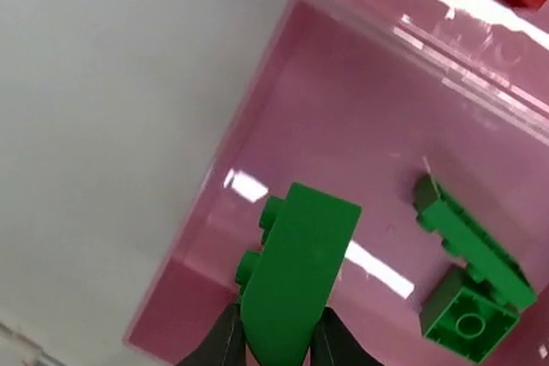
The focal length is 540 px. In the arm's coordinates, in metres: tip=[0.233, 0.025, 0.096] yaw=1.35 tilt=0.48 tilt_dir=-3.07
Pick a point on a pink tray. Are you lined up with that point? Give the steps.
Pink tray: at (343, 115)
Going straight down, the gripper lands at: (278, 316)
Offset right in the picture ~ 0.012 m
Offset up in the picture ~ 0.035 m
Picture right, in the arm's axes = (cos(yaw), sin(yaw)) = (cos(1.35), sin(1.35)) = (0.219, 0.976)
Picture up, in the arm's axes = (-sin(yaw), cos(yaw)) = (-0.976, 0.219)
Move = offset right * picture right + offset up * picture up = 0.012 * (0.219, 0.976) + 0.035 * (-0.976, 0.219) = (-0.032, 0.019) m
New position = tip + move = (0.233, 0.025) + (-0.032, 0.019) = (0.201, 0.044) m
Length of the move = sqrt((-0.032)**2 + 0.019**2) = 0.037 m
Lined up (within 0.02 m)? 0.037 >= 0.02, so no
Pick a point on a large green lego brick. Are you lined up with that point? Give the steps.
Large green lego brick: at (286, 280)
Going straight down, the gripper lands at: (278, 316)
Offset right in the picture ~ 0.004 m
Offset up in the picture ~ 0.018 m
Picture right, in the arm's axes = (cos(yaw), sin(yaw)) = (cos(1.35), sin(1.35)) = (0.219, 0.976)
Picture up, in the arm's axes = (-sin(yaw), cos(yaw)) = (-0.976, 0.219)
Move = offset right * picture right + offset up * picture up = 0.004 * (0.219, 0.976) + 0.018 * (-0.976, 0.219) = (-0.017, 0.008) m
New position = tip + move = (0.233, 0.025) + (-0.017, 0.008) = (0.216, 0.033) m
Length of the move = sqrt((-0.017)**2 + 0.008**2) = 0.019 m
Lined up (within 0.02 m)? 0.019 < 0.02, so yes
